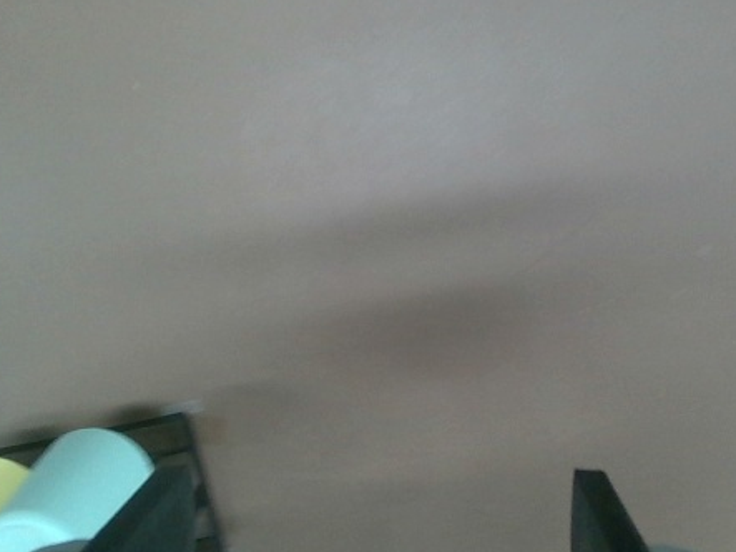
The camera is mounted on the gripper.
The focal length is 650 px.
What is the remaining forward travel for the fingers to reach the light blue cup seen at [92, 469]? 0.232 metres
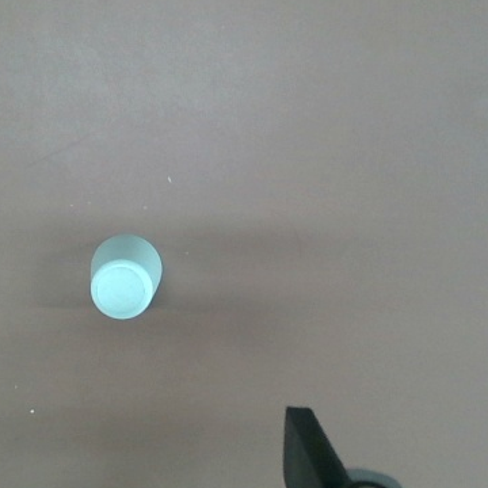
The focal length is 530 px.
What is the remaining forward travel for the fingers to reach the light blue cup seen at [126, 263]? 0.312 metres
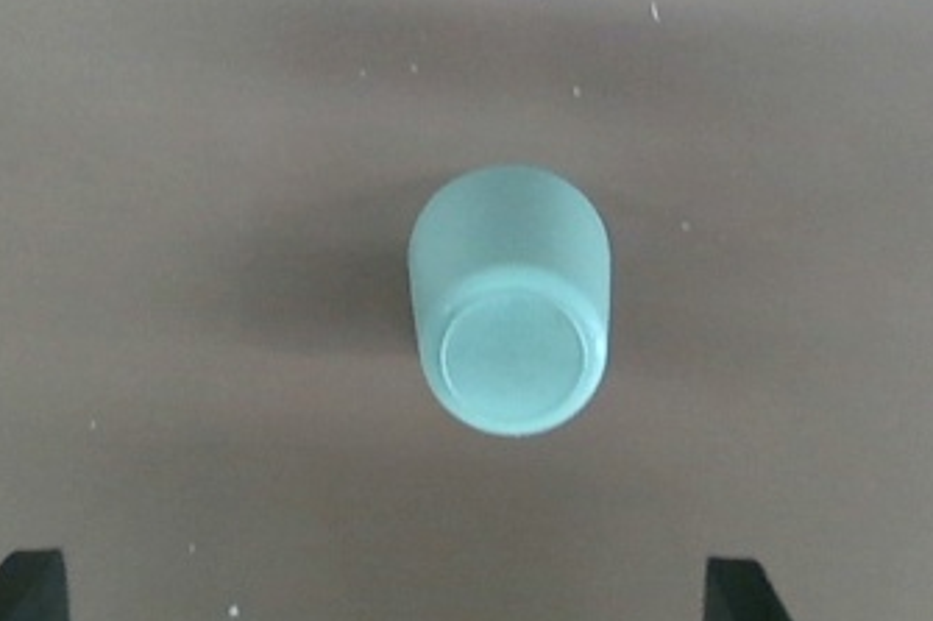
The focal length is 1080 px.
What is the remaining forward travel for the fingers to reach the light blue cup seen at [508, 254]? 0.171 metres
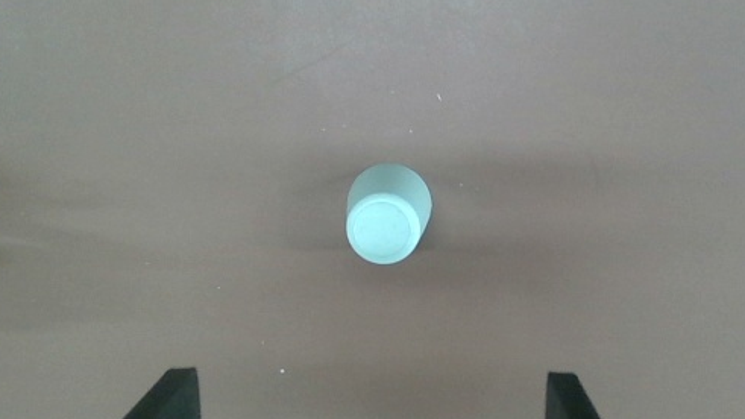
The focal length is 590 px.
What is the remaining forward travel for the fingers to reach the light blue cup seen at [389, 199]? 0.282 metres
